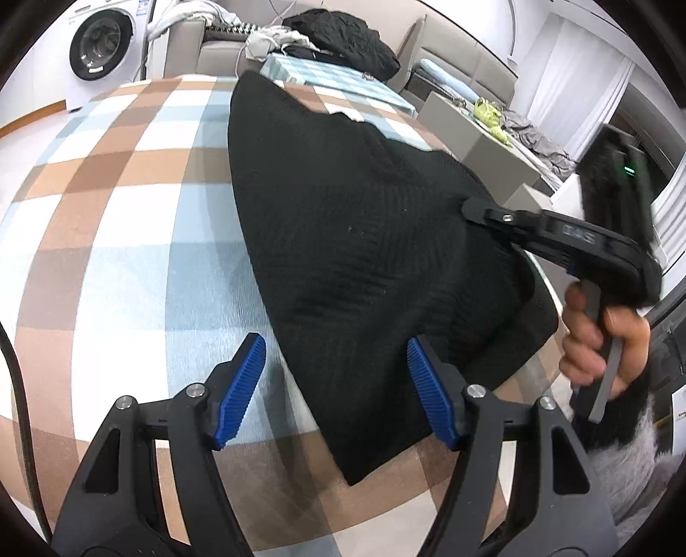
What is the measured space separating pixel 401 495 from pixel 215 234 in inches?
8.44

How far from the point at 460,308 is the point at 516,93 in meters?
4.401

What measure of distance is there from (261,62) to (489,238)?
5.041 ft

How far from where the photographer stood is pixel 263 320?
0.155m

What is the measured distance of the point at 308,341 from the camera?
0.455 ft

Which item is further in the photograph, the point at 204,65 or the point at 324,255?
the point at 204,65

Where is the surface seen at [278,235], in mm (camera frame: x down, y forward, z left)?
(-25, 166, 37)

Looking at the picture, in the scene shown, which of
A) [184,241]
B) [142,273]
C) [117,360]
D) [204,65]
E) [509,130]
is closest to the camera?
[117,360]

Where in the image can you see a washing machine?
(101, 45)

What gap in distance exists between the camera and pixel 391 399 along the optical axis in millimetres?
129

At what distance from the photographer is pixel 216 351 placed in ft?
0.437

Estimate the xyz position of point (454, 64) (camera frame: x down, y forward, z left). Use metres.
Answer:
(-2.533, 2.198, -1.435)

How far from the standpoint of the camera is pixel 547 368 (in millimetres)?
222

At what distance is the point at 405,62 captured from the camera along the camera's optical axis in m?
2.198

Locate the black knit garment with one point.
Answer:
(352, 223)

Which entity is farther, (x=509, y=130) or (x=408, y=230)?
(x=509, y=130)

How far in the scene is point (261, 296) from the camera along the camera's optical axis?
14.9 cm

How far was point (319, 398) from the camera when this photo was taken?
0.127 meters

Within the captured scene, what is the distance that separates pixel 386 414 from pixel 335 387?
0.105 ft
